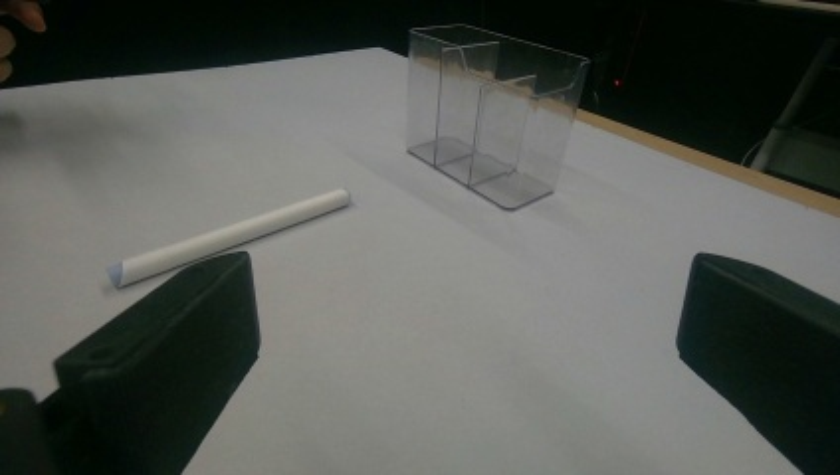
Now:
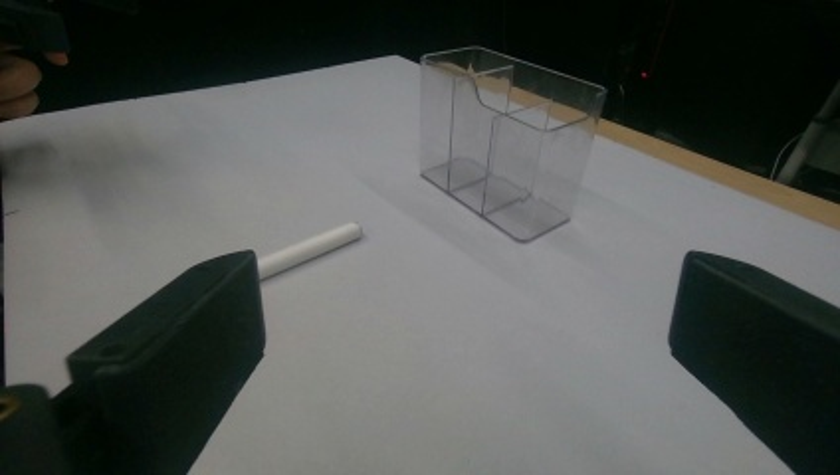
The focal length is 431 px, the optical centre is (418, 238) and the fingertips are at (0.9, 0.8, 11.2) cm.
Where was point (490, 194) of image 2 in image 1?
[476, 169]
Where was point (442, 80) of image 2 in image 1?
[430, 52]
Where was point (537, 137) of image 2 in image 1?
[524, 104]
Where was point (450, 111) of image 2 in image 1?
[438, 84]
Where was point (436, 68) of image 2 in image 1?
[423, 41]
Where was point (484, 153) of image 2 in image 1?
[471, 124]
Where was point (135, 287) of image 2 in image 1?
[114, 248]
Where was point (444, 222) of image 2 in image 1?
[431, 194]
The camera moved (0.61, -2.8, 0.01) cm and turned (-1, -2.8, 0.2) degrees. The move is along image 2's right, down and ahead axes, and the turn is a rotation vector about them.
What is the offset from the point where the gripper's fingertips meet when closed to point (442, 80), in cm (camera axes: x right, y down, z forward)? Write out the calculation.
Same point in image 1: (430, 52)
Lens distortion: small
Corrected for the turn = (430, 52) rotated by (1, 2.8, -0.2) degrees = (451, 42)
Disparity in y = 42 - 80 = -38 px
Pixels from centre = 42 - 238 = -196 px
Depth = (focal length * move down - pixels from centre * move ahead) / disparity = (431 * (-2.8) - (-196) * 0.01) / (-38) = (-1206.8 - (-1.96)) / (-38) = -1204.84 / (-38) = 31.7 cm
Right of the camera = (x - centre x) * depth / focal length = (442 - 418) * 31.7 / 431 = 1.8 cm
Down from the camera = (y - centre y) * depth / focal length = (80 - 238) * 31.7 / 431 = -11.6 cm
Offset = (right, down, depth) - fingertips = (1.8, -11.6, 31.7) - (0.9, 0.8, 11.2) = (0.9, -12.4, 20.5) cm
Between the fingers? no
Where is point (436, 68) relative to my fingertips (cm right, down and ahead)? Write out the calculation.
Same point in image 1: (423, 41)
Lens distortion: small
Corrected for the turn = (423, 41) rotated by (1, 2.8, -0.2) degrees = (444, 31)
Disparity in y = 31 - 68 = -37 px
Pixels from centre = 31 - 238 = -207 px
Depth = (focal length * move down - pixels from centre * move ahead) / disparity = (431 * (-2.8) - (-207) * 0.01) / (-37) = (-1206.8 - (-2.07)) / (-37) = -1204.73 / (-37) = 32.6 cm
Right of the camera = (x - centre x) * depth / focal length = (436 - 418) * 32.6 / 431 = 1.4 cm
Down from the camera = (y - centre y) * depth / focal length = (68 - 238) * 32.6 / 431 = -12.9 cm
Offset = (right, down, depth) - fingertips = (1.4, -12.9, 32.6) - (0.9, 0.8, 11.2) = (0.5, -13.7, 21.4) cm
Between the fingers? no
